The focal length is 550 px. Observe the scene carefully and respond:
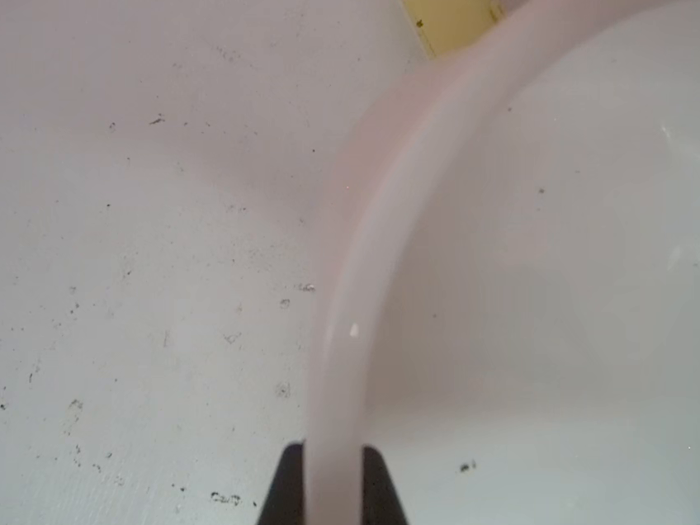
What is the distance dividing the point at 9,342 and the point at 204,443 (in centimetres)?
9.9

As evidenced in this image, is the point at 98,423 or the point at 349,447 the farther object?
the point at 98,423

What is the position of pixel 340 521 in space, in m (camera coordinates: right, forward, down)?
(-0.002, 0.079, 0.031)

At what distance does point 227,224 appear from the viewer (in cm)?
23.4

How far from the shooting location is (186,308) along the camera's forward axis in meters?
0.235

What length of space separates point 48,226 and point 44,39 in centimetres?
8.6

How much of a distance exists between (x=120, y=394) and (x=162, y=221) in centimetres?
6.9

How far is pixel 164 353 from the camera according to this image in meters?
0.236

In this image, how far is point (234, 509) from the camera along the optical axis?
0.759 feet

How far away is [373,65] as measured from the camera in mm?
227

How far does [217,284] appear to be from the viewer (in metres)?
0.234

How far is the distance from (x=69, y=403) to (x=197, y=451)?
60 mm

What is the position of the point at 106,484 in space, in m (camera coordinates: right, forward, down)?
(-0.100, 0.239, 0.082)

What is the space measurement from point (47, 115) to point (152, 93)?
0.053 meters

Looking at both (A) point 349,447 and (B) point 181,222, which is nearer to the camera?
(A) point 349,447

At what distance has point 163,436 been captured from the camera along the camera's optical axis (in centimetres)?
23.6

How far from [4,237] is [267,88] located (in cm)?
13.7

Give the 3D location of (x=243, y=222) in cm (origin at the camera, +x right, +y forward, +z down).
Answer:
(-4.6, 23.3, -1.7)

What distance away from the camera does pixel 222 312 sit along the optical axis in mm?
233

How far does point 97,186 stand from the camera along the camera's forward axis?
242 millimetres

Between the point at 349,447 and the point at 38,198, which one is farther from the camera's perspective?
the point at 38,198
